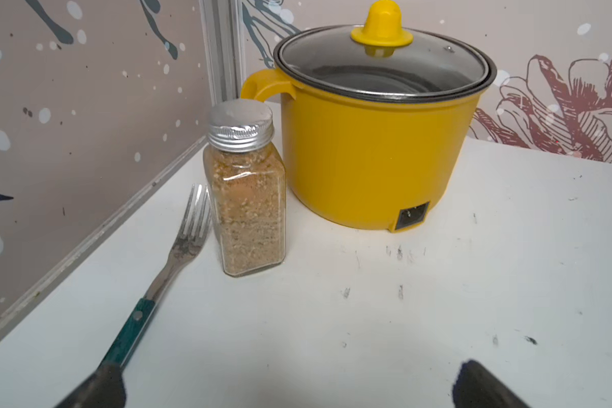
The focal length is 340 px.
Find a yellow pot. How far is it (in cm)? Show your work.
Pixel: (372, 149)
Edges: (274, 62), (455, 164)
Apparent size = sqrt((455 - 274)^2 + (164 - 62)^2) = 208 px
Physical size ≈ 16.0 cm
Distance = focal length * physical size / apparent size = 340 * 16.0 / 208 = 26.2 cm
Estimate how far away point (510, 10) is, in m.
0.379
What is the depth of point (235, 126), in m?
0.198
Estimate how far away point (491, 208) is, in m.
0.323
